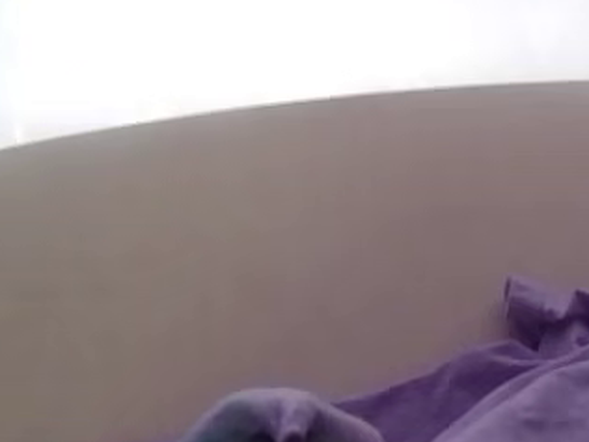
Question: In the actual world, the surface at (129, 237) is how far from the surface at (588, 43)?
Answer: 82.1 cm

Question: In the actual world, the surface at (271, 124) is how far from the surface at (323, 68)?
Answer: 33.4 cm

Question: In the actual world, the surface at (416, 34) is how far from the surface at (226, 217)?
Answer: 50.2 cm

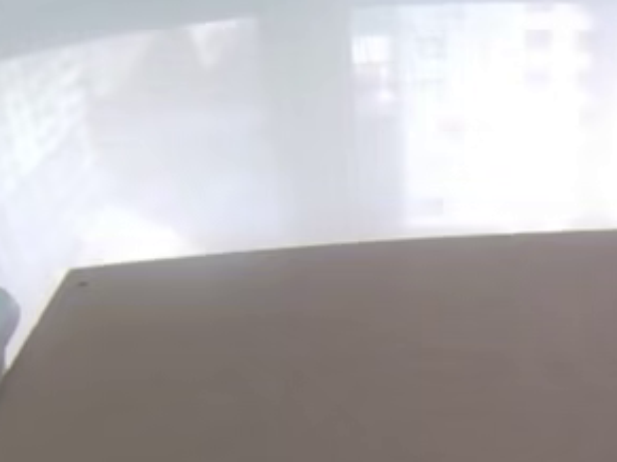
Question: In the actual world, the surface at (227, 37) is how far from the surface at (268, 441)?
Answer: 45.1 cm

Question: In the actual world, the surface at (94, 109) is how far from the surface at (291, 204)?
Answer: 23.9 cm

Question: In the actual world, the surface at (520, 87) is how far from the surface at (272, 70)?
Answer: 24.2 cm

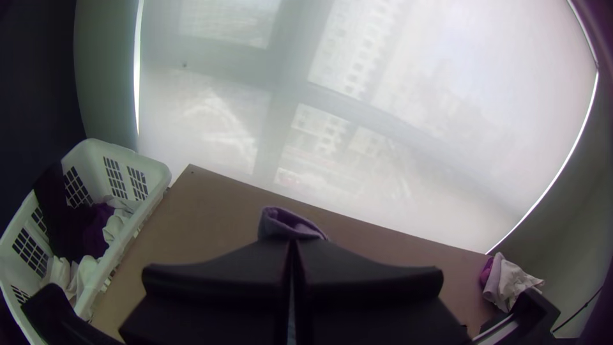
Question: In the actual world, the surface at (247, 91) is how far from the surface at (249, 214)?
Answer: 37.2 cm

Question: In the actual world, the surface at (134, 174) is how far from the surface at (299, 34)?
Answer: 58.4 cm

Question: In the actual world, the surface at (384, 29) is how far from the surface at (370, 130)?
Answer: 30.9 cm

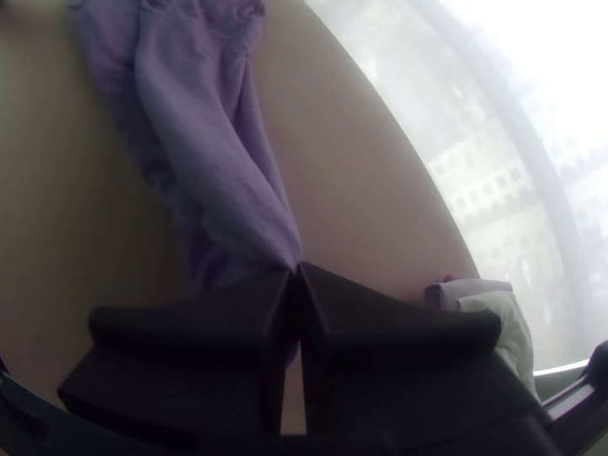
Question: In the actual world, the surface at (505, 140) is how far from the surface at (532, 119)?
Answer: 8.9 cm

Question: In the actual world, the surface at (338, 218) is how far from the surface at (420, 268)?
Answer: 15.3 cm

Question: In the actual world, the surface at (125, 287) is how far from the surface at (440, 174)?
Answer: 72.3 cm

